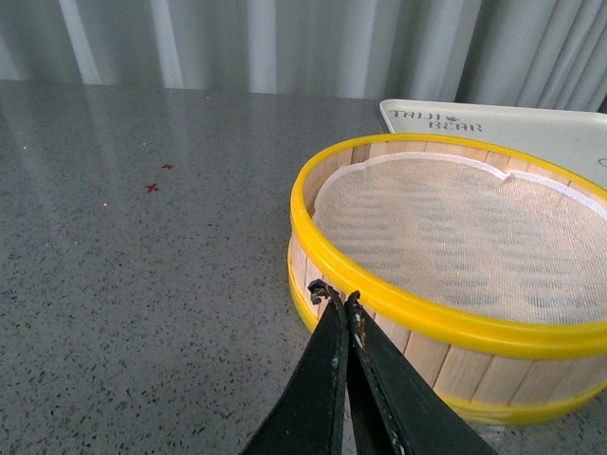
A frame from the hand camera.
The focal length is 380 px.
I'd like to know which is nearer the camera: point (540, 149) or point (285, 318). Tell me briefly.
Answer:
In the comparison between point (540, 149) and point (285, 318), the closer to the camera is point (285, 318).
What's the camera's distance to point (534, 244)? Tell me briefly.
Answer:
Looking through the camera, point (534, 244) is about 10.1 in away.
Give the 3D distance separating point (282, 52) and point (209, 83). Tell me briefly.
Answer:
The 3D distance between point (282, 52) and point (209, 83) comes to 5.6 in.
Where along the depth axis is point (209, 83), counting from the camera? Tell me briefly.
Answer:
Point (209, 83) sits 25.4 in from the camera.
